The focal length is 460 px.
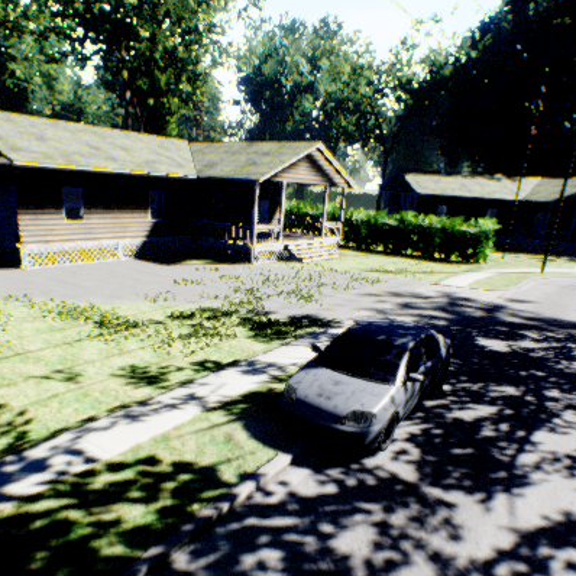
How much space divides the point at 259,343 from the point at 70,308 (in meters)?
6.70

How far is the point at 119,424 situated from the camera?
7684mm

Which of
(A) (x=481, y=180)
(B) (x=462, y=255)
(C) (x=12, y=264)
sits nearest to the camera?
(C) (x=12, y=264)

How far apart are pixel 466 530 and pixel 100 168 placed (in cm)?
2095

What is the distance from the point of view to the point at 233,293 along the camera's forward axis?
18948 millimetres

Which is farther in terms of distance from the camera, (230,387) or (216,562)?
(230,387)

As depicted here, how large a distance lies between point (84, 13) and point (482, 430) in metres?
61.9

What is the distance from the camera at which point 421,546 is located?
548 cm

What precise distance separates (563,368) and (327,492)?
366 inches

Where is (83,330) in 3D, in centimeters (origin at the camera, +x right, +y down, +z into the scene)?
(-580, 125, 1286)

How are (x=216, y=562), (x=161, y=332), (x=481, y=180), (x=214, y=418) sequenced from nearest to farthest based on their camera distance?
(x=216, y=562)
(x=214, y=418)
(x=161, y=332)
(x=481, y=180)

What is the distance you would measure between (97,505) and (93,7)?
182 feet

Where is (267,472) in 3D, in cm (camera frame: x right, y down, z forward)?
(-32, 278, 662)

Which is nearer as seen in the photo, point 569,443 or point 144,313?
point 569,443

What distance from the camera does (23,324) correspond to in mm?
12974

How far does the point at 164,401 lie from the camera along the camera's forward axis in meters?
8.68

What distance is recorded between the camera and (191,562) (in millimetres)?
4931

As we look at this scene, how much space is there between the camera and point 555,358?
530 inches

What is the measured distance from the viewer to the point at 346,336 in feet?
29.8

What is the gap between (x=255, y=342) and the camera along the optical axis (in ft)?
42.5

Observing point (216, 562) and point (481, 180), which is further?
point (481, 180)

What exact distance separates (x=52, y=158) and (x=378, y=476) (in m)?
19.5

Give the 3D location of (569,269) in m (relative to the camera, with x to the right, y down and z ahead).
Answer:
(19.20, -1.00, 32.91)
